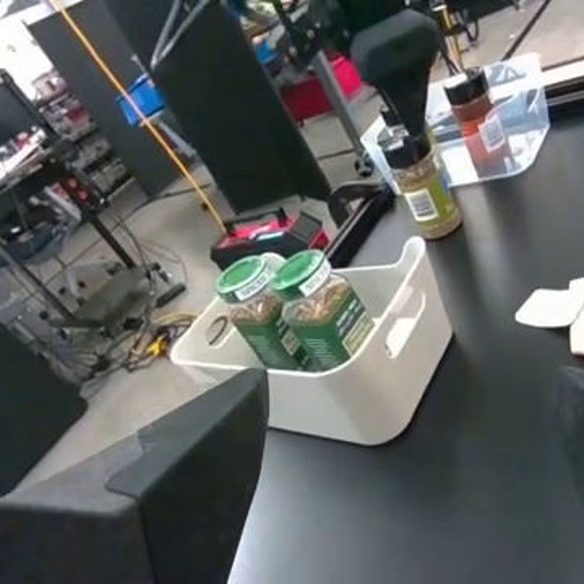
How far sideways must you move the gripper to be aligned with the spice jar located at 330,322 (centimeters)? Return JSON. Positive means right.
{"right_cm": -3.5}

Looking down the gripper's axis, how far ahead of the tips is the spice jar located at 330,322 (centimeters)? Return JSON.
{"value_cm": 24.2}

